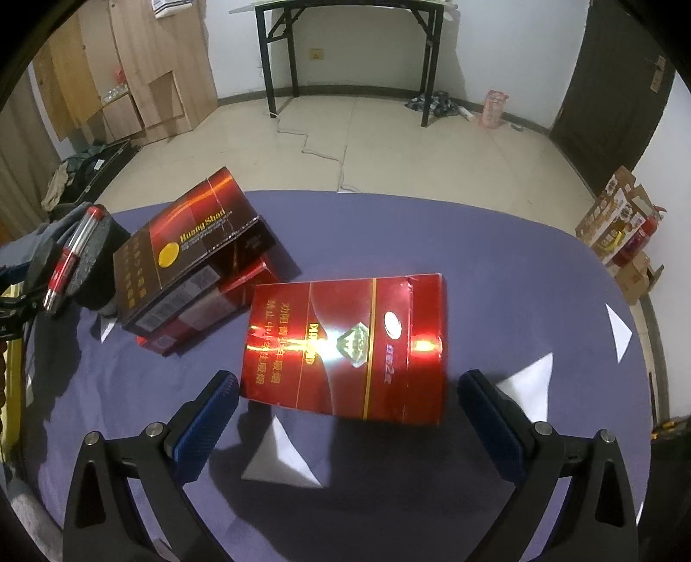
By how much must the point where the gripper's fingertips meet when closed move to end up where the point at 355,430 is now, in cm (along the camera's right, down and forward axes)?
(0.4, 4.1, 1.0)

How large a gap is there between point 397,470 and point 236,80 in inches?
84.41

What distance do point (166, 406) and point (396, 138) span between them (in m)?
1.348

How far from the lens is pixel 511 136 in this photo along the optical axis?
1.241 m

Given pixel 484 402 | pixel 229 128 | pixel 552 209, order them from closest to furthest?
pixel 484 402
pixel 552 209
pixel 229 128

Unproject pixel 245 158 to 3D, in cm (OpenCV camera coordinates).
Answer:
(-47.3, -62.8, 107.1)

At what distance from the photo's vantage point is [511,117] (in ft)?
4.344

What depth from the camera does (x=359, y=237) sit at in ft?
0.670

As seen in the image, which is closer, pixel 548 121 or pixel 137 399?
pixel 137 399

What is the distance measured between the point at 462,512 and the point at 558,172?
5.787 ft

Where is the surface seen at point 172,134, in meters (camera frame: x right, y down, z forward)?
(-1.150, -1.052, 1.266)

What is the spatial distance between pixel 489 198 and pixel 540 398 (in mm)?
1055

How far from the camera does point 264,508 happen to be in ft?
0.385

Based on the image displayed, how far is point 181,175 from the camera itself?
104.4 cm

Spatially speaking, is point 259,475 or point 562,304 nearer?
point 259,475

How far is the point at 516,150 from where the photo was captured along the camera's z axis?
3.818 feet

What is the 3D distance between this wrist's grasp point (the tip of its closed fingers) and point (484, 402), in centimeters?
6.7

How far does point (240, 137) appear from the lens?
3.845ft

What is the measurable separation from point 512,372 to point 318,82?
1.918m

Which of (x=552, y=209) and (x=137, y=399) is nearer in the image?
(x=137, y=399)

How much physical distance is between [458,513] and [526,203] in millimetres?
1242

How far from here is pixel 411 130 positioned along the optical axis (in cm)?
118.5

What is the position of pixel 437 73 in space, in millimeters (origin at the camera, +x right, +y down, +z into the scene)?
(578, -1408, 1212)

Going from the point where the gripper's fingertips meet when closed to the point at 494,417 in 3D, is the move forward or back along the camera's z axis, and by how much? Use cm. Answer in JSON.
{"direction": "back", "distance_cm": 5.5}

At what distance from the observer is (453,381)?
14.7 cm

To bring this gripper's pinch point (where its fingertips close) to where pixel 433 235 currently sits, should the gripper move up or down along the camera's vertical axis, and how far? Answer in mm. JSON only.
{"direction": "up", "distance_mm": 83}

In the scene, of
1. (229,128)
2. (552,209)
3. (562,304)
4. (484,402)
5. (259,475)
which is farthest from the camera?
(229,128)
